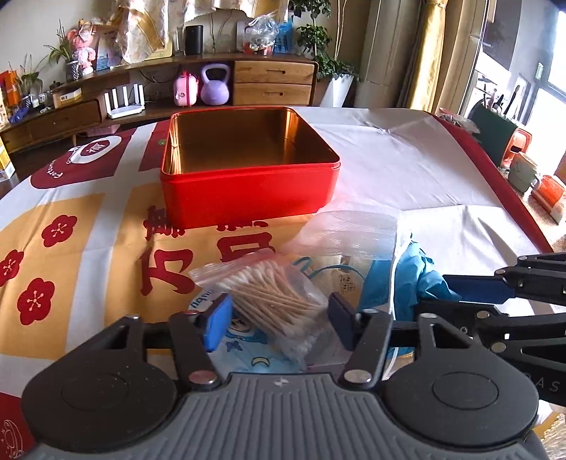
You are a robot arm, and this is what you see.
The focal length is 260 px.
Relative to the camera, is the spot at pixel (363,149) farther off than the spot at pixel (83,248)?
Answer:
Yes.
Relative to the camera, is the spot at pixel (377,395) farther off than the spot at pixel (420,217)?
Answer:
No.
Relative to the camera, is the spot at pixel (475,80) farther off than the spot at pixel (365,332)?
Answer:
Yes.
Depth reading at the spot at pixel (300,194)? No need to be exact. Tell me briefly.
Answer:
About 0.26 m from the camera.
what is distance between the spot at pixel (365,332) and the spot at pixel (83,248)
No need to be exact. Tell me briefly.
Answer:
approx 0.27 m
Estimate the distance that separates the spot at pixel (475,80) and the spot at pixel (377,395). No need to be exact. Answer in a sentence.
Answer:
The distance is about 2.07 m.
